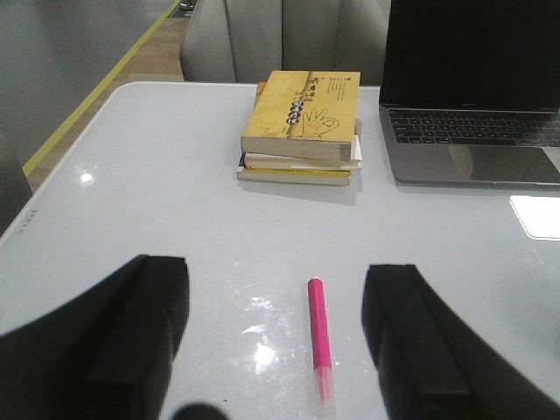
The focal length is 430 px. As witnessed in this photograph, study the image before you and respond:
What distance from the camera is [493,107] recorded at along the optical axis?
72.7 centimetres

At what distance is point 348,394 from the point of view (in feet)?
1.19

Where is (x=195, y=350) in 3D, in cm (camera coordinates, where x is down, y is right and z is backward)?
(14.6, -7.8, -39.3)

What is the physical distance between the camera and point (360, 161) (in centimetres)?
57.0

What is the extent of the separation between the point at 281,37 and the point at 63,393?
3.482 ft

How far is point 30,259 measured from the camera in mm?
480

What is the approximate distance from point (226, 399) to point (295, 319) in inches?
3.81

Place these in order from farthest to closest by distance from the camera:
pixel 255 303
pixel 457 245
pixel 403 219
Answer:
pixel 403 219
pixel 457 245
pixel 255 303

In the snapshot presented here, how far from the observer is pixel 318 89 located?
656 millimetres

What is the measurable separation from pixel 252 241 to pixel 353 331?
157 mm

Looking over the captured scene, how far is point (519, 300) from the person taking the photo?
1.429 feet

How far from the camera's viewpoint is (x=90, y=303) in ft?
0.27

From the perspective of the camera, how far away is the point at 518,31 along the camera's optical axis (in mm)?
666

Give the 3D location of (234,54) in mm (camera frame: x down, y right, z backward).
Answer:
(-326, -110, -1034)

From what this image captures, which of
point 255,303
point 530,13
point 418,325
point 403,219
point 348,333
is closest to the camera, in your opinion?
point 418,325

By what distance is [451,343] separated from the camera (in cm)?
7.9

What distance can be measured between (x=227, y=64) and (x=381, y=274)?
3.244ft

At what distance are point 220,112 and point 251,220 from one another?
28.0cm

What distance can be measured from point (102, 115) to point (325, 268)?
48.7 centimetres

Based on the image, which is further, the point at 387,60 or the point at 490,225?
the point at 387,60

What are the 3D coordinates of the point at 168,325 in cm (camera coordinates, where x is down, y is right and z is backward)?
(2.7, -2.2, -8.6)

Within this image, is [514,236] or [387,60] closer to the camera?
[514,236]
